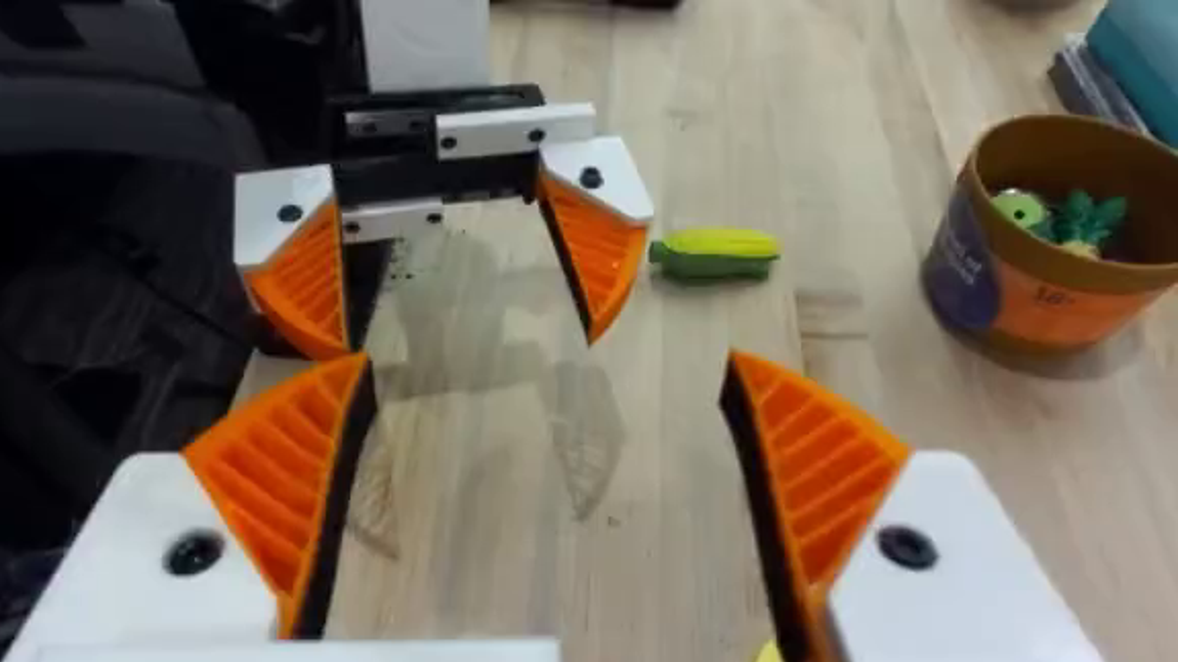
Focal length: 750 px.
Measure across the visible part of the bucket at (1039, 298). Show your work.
Real size ≈ 15.5 cm
Edges: (1049, 115), (1049, 353)
Size in pixels = 353 − 115 = 238 px
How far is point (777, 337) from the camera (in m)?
0.50
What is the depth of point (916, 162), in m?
0.61
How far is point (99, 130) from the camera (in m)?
0.45
